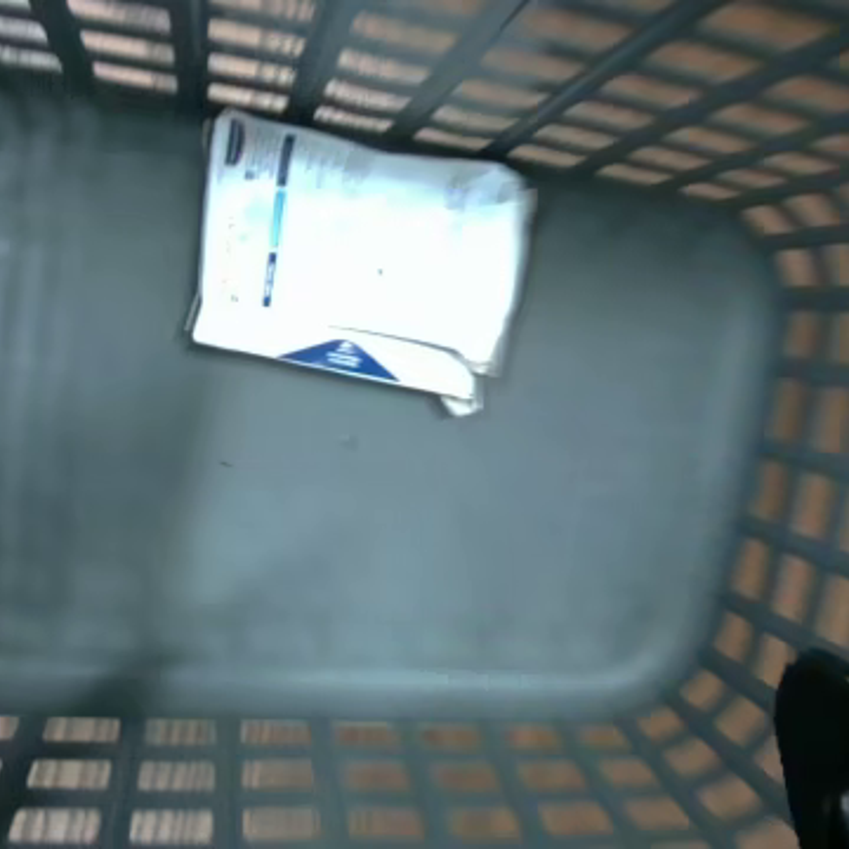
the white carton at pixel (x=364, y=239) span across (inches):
3.1
